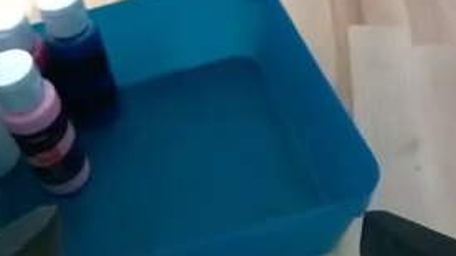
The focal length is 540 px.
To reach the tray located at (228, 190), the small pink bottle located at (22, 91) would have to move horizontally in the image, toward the right.
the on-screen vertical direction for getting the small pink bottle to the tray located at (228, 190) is down
